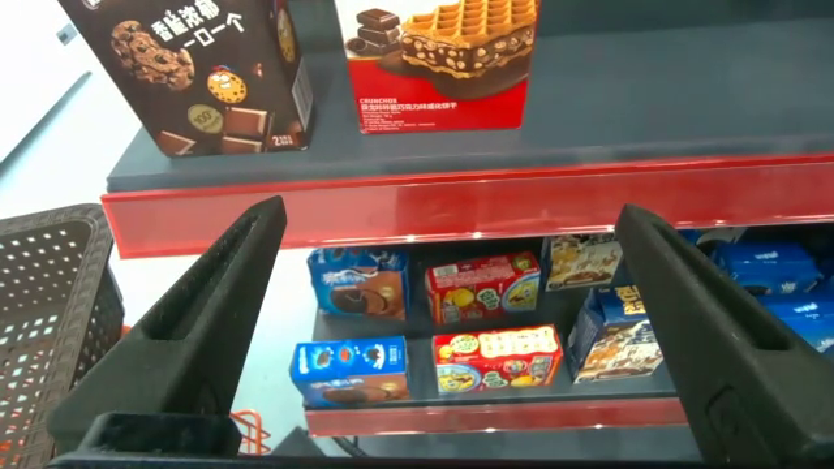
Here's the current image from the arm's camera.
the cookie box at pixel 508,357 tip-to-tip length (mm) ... 128
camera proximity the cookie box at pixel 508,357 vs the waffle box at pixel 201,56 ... waffle box
